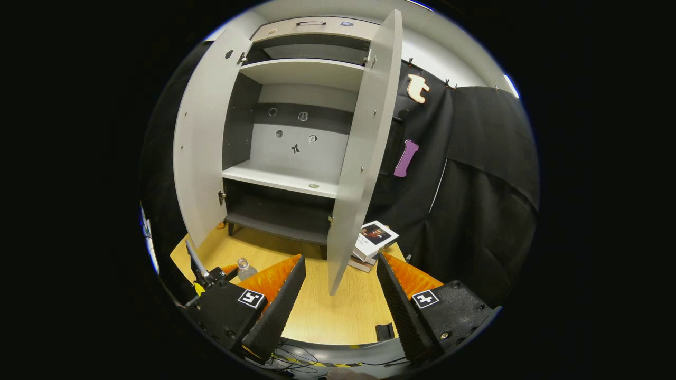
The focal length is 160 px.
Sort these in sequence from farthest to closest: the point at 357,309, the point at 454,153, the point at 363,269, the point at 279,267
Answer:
the point at 454,153, the point at 363,269, the point at 357,309, the point at 279,267

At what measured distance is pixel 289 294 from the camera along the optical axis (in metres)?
0.096

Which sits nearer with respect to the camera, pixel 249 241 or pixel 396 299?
pixel 396 299

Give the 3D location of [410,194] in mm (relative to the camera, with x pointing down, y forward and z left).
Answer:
(-71, 1120, -539)

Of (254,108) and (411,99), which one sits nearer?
(254,108)

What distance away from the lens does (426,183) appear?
107.2cm

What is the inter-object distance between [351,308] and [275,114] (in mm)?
952

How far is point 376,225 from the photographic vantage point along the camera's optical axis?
29.25 inches

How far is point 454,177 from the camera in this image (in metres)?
0.888

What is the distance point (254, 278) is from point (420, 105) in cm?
127.2

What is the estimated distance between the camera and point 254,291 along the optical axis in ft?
0.260

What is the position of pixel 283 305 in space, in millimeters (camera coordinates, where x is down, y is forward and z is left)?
(78, 79, 37)

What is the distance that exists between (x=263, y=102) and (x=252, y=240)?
29.38 inches

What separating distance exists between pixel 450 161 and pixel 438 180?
20.4 centimetres

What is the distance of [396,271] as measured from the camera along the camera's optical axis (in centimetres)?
11.2

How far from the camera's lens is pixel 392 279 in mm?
100

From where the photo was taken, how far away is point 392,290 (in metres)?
0.095
